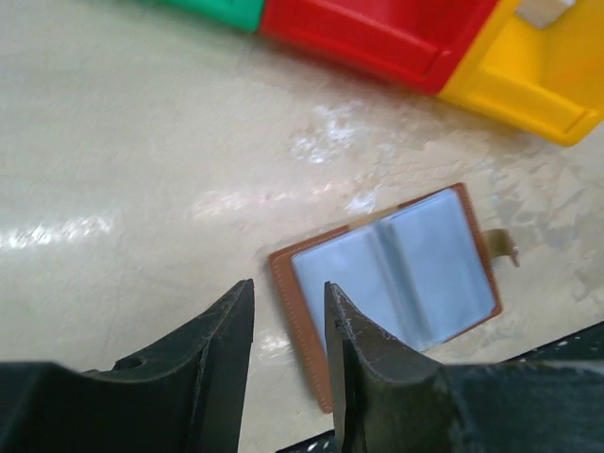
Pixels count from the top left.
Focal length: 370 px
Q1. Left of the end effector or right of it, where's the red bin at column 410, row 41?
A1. Horizontally, the red bin at column 410, row 41 is offset from the gripper to the right.

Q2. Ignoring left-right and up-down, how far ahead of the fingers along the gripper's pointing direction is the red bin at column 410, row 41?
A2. Along the gripper's pointing direction, the red bin at column 410, row 41 lies ahead of the fingertips by 14.4 cm.

